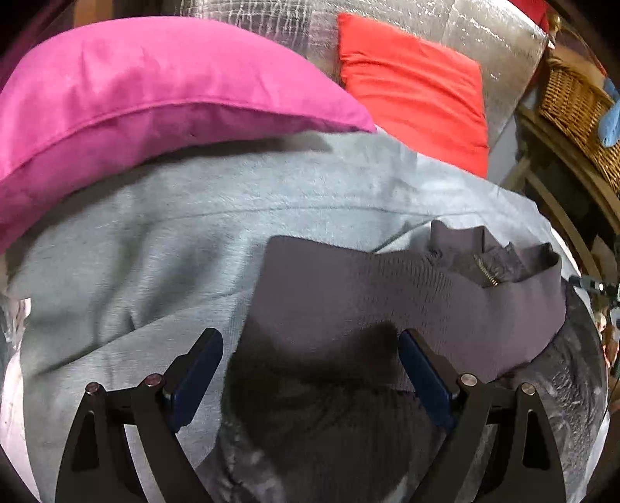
measured distance the surface at 394,361 to the surface at 196,246: 14 cm.
measured distance the surface at 378,179 to the surface at 268,109: 14 cm.
measured distance the surface at 465,120 to the surface at 414,355: 54 cm.
depth of the surface at 196,246: 15 cm.
viewer distance to the surface at 394,361: 12 cm.
the surface at 414,355 observed depth: 9 cm.
the surface at 486,176 depth from viewpoint: 43 cm.
sensor-to-surface at 465,120 distance: 37 cm.
